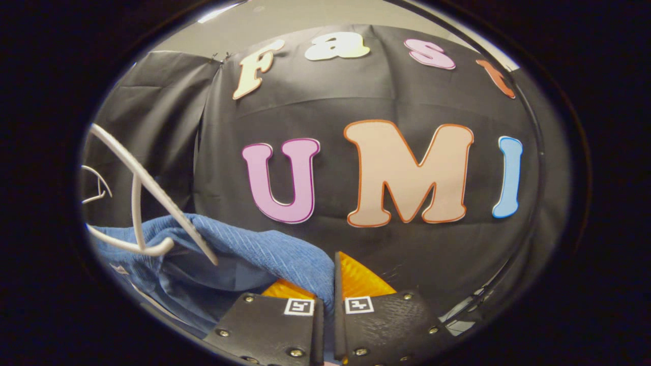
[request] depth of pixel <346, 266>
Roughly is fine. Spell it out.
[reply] eleven centimetres
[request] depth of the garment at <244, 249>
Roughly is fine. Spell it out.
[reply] ten centimetres
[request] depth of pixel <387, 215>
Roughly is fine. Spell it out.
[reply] thirty-eight centimetres
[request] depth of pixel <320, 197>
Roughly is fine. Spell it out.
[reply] forty-four centimetres
